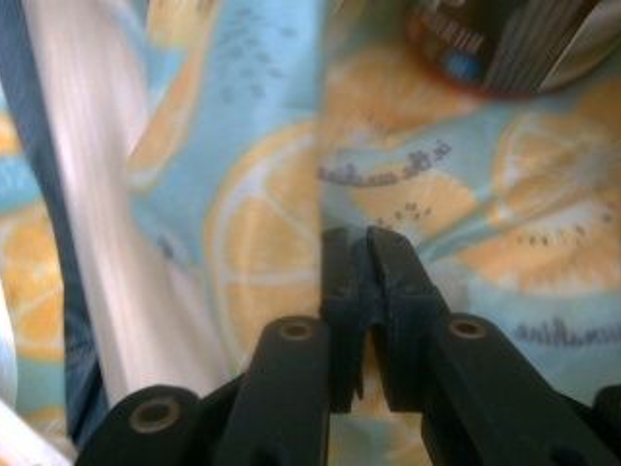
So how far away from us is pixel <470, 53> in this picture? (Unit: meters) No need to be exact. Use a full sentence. In this image, the depth of pixel <470, 53> is roughly 0.10 m.
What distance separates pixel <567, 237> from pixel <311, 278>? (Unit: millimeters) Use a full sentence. The estimated distance from pixel <311, 278> to pixel <567, 237> is 76 mm.
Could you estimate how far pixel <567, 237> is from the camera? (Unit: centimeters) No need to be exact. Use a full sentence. The distance between the lens and pixel <567, 237> is 11 cm.
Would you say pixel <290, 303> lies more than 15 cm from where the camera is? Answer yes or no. No
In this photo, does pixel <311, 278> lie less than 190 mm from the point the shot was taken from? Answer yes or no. Yes
